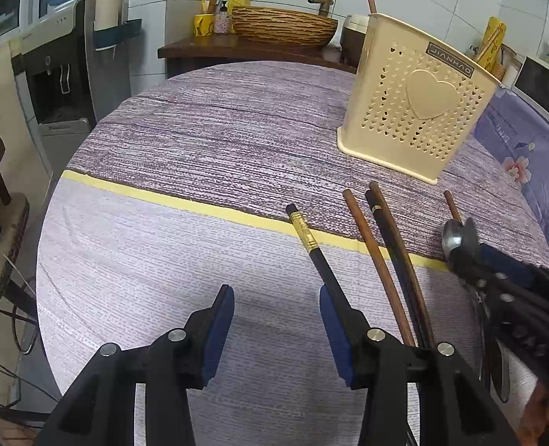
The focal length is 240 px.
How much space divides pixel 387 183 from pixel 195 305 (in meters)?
0.207

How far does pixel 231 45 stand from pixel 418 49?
0.688 m

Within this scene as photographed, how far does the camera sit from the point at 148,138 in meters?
0.222

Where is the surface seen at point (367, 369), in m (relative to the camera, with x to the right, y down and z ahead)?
(0.030, 0.047, 0.063)

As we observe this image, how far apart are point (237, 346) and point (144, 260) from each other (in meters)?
0.080

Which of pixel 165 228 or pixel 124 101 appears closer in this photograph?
pixel 165 228

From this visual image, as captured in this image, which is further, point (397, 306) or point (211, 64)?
point (211, 64)

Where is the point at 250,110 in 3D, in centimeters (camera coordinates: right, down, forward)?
(-3.1, -14.1, 28.0)

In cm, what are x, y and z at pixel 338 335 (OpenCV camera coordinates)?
(2.5, 4.3, 8.4)

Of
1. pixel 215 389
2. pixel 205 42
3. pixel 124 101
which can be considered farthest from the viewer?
pixel 205 42

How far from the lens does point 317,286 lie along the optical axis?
14.6cm

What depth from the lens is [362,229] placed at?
177 mm

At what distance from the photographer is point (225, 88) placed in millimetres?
316

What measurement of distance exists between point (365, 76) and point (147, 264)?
0.770ft

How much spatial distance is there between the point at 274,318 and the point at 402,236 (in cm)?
12.8

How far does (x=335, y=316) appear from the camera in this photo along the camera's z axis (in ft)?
0.301

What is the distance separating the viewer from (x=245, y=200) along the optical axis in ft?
0.599

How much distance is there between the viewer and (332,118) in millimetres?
300

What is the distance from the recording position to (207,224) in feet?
0.539

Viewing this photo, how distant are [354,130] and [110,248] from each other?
0.243 m

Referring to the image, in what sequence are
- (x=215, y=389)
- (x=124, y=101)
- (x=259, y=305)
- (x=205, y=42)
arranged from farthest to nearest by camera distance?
1. (x=205, y=42)
2. (x=124, y=101)
3. (x=259, y=305)
4. (x=215, y=389)

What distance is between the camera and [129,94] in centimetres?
74.2

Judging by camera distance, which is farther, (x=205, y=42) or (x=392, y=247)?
(x=205, y=42)
